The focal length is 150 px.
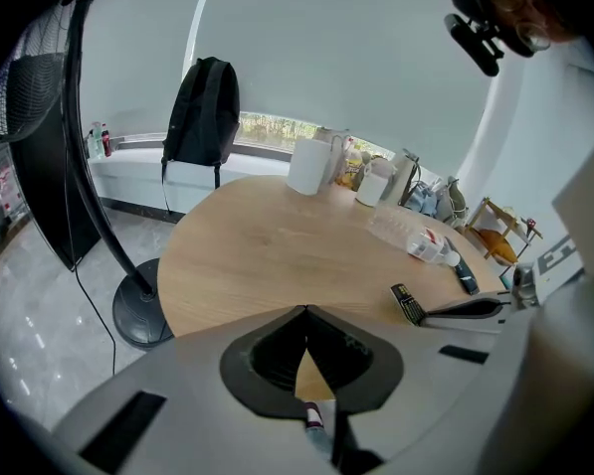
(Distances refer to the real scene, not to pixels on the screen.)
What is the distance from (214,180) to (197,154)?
0.132 m

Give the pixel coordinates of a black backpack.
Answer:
(201, 106)

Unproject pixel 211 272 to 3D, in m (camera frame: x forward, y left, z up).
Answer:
(0.157, 0.097, -0.040)

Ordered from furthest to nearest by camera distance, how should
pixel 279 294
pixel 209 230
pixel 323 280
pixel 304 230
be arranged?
pixel 304 230 > pixel 209 230 > pixel 323 280 > pixel 279 294

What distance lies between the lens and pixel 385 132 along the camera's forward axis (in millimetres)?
594

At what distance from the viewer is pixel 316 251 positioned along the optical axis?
0.219 meters

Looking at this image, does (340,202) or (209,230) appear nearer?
(209,230)

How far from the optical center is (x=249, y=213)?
258 millimetres

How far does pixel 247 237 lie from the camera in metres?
0.211

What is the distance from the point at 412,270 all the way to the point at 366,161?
63.9 cm

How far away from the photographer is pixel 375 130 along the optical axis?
1.957 ft

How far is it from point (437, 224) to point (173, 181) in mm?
1189

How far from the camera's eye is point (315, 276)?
0.607 ft

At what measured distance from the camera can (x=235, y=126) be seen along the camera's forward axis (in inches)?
21.08

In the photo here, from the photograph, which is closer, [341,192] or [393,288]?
[393,288]

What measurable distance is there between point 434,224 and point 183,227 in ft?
2.464

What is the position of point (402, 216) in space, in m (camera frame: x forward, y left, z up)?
(0.252, -0.203, 0.041)

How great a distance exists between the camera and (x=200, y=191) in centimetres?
62.9
